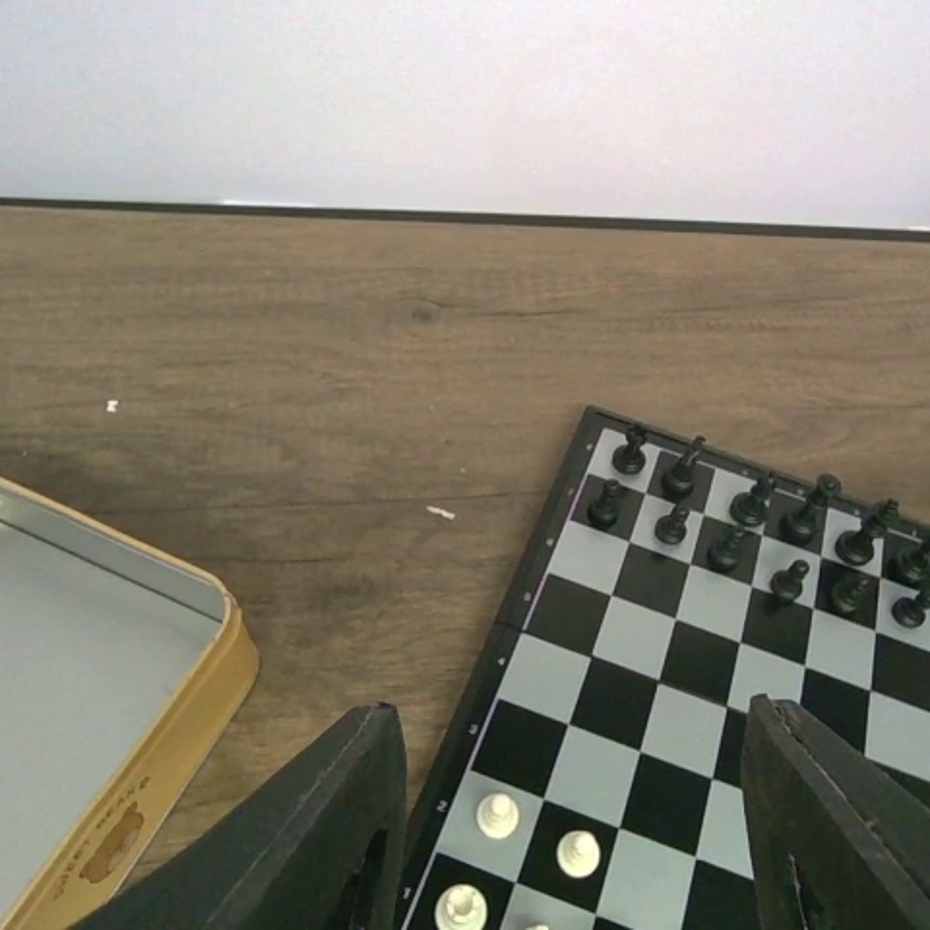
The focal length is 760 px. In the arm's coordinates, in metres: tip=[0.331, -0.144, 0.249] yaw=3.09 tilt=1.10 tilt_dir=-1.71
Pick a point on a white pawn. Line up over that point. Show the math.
White pawn: at (578, 853)
Where the gripper would land: below the image
Error right in the image ~ 0.035 m
Error up in the image ~ 0.030 m
Image right, in the arm's axes = (cos(yaw), sin(yaw)) = (cos(3.09), sin(3.09)) = (-0.999, 0.052)
Image up, in the arm's axes = (-sin(yaw), cos(yaw)) = (-0.052, -0.999)
Move = error right * image right + error up * image up = 0.035 * (-0.999, 0.052) + 0.030 * (-0.052, -0.999) = (-0.037, -0.028) m
Target = tip + move = (0.331, -0.144) + (-0.037, -0.028) = (0.294, -0.172) m
Length of the move = sqrt((-0.037)**2 + (-0.028)**2) = 0.046 m
Lined up already (within 0.02 m)? 0.046 >= 0.02, so no
